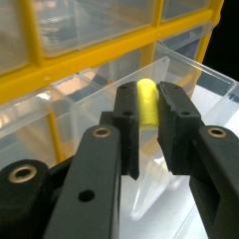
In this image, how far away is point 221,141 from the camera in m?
0.071

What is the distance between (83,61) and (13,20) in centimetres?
5.0

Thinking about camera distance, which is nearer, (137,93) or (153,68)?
(137,93)

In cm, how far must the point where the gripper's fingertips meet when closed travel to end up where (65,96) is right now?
6.9

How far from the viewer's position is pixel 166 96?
9.8 cm

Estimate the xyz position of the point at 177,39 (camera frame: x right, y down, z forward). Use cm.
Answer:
(6.4, -8.8, 23.4)

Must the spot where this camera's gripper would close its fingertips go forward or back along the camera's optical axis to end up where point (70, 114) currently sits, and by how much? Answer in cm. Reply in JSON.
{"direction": "forward", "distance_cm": 5.4}

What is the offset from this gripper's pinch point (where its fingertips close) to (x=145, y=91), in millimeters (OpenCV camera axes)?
(2, -10, 1)

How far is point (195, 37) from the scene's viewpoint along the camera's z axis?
260 millimetres

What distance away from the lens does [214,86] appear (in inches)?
7.39

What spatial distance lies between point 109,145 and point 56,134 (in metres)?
0.113

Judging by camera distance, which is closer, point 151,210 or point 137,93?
point 137,93

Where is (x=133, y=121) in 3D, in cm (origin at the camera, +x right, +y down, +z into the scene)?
(0.5, 0.1, 8.5)

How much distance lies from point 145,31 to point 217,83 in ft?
0.261

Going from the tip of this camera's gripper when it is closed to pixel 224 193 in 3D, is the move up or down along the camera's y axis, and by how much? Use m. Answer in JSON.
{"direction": "down", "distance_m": 0.025}

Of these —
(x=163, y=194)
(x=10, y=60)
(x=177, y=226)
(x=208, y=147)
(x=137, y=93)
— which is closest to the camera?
(x=208, y=147)

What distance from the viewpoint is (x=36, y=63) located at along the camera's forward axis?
135 mm

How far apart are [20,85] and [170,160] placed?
96 millimetres

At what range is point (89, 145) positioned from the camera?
0.239 feet

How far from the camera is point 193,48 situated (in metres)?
0.289

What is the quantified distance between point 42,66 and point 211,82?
14.0cm

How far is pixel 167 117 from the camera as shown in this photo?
0.090m

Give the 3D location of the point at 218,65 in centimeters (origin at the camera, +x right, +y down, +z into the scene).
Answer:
(56.7, -31.0, 120.0)

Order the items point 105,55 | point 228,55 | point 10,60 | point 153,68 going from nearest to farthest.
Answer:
1. point 10,60
2. point 105,55
3. point 153,68
4. point 228,55

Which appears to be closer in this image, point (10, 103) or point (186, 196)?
point (10, 103)

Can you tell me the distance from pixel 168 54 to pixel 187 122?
0.471 feet

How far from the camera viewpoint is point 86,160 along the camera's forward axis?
0.066 m
